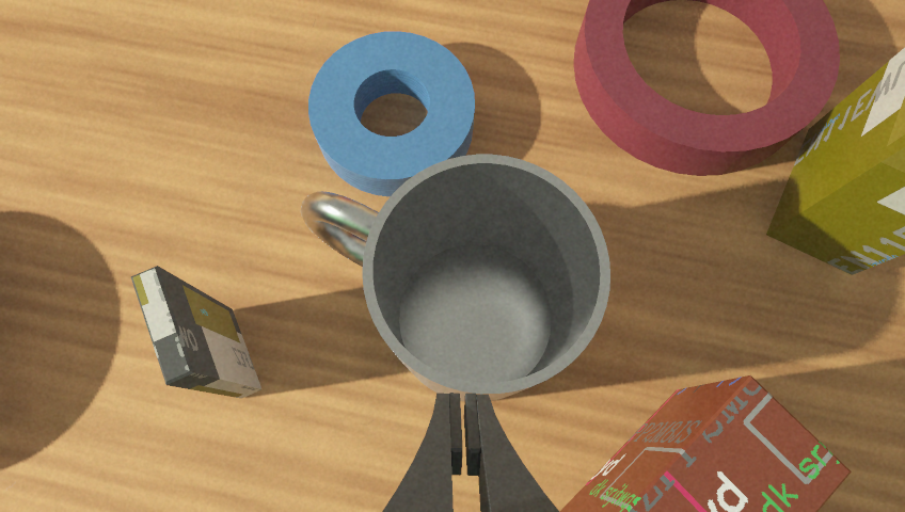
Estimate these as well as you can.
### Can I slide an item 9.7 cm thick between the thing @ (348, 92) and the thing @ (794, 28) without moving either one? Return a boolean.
false

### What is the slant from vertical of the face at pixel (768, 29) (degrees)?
0

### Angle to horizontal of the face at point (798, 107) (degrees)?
0

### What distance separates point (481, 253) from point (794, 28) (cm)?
16.8

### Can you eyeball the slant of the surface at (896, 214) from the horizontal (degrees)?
90

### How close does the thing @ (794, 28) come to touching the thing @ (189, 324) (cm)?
17.7

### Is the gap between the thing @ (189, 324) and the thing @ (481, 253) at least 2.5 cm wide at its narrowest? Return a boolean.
true

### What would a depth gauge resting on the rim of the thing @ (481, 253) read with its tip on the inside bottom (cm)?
7.7

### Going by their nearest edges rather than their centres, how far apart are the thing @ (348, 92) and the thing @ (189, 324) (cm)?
7.2

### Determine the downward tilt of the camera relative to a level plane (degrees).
74

